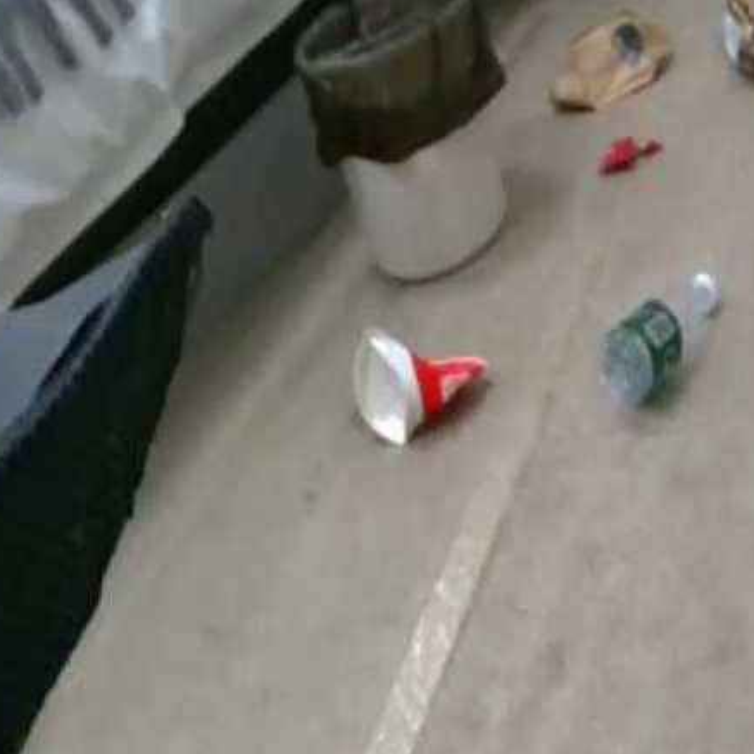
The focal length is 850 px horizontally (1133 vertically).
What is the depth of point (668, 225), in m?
1.067
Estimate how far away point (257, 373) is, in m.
1.126
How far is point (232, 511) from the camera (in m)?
0.927
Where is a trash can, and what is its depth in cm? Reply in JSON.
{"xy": [399, 68], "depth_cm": 102.5}
